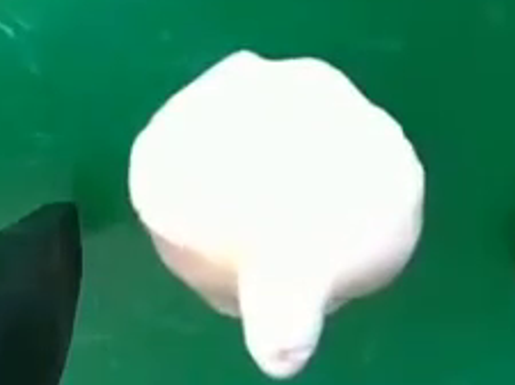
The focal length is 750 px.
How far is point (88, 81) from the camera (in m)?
0.108
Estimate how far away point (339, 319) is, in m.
0.121
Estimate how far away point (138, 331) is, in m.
0.125
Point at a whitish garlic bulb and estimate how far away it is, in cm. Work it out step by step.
Pixel: (278, 200)
Edge pixels: (179, 92), (374, 292)
Span in pixels = √((374 - 179)² + (292 - 92)²) = 279 px
Real span ≈ 3.4 cm
Depth = focal length · real span / span in pixels = 750 · 3.4 / 279 = 9.1 cm
